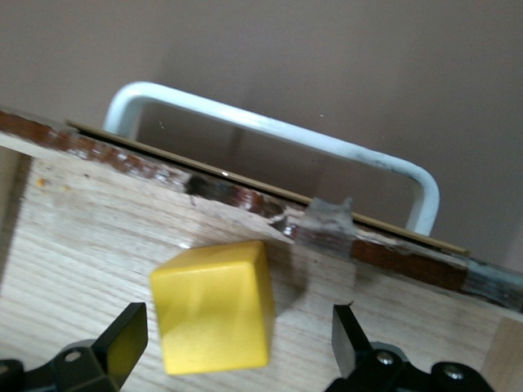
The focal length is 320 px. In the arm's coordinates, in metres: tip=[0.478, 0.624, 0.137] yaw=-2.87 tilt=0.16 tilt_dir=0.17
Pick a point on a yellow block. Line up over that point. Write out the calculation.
Yellow block: pixel (213, 305)
Spot straight below the gripper: (242, 312)
Error right in the picture ≈ -0.007 m
Error up in the picture ≈ 0.015 m
Picture right, in the arm's axes = (cos(yaw), sin(yaw)) = (cos(-2.87), sin(-2.87)) = (-0.963, -0.268)
Picture up, in the arm's axes = (-sin(yaw), cos(yaw)) = (0.268, -0.963)
Move = error right × picture right + error up × picture up = -0.007 × (-0.963, -0.268) + 0.015 × (0.268, -0.963) = (0.011, -0.013) m
Target = tip + move = (0.478, 0.624) + (0.011, -0.013) = (0.489, 0.611) m
Distance to move = √(0.011² + (-0.013)²) = 0.017 m
Already lined up (within 0.02 m)? 0.017 < 0.02, so yes
